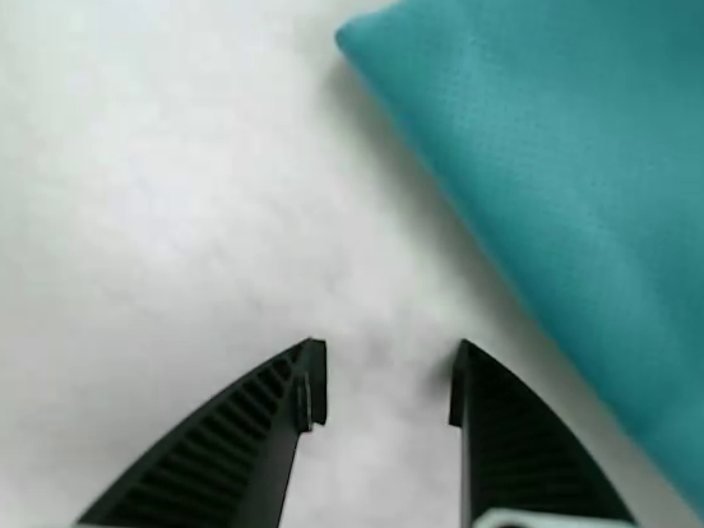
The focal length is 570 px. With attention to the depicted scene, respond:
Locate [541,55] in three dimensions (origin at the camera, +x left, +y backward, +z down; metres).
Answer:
(-0.042, -0.130, -0.046)

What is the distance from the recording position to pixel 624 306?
0.442ft

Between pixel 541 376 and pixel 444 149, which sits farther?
pixel 541 376

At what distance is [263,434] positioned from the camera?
10.1 centimetres

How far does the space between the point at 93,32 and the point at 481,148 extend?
107 mm

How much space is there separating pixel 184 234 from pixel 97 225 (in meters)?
0.025

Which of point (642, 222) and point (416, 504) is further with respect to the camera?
point (416, 504)

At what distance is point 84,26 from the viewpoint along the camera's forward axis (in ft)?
0.509

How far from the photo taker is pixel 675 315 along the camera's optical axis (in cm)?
13.6

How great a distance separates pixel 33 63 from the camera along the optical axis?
0.159 m

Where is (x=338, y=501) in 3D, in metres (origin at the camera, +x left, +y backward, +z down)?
(0.004, -0.175, 0.073)

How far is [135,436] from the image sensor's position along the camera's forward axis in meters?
0.174

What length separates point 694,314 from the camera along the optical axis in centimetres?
13.5

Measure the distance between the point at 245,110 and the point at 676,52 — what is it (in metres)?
0.105

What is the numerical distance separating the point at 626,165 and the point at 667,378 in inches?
2.03

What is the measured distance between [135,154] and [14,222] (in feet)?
0.134

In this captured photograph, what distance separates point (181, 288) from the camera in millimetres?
167

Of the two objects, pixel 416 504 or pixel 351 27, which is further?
pixel 416 504

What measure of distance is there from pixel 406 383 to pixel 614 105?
0.091 meters

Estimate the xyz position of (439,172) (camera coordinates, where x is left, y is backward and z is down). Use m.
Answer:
(-0.021, -0.140, -0.022)

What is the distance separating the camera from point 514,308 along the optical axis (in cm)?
16.3
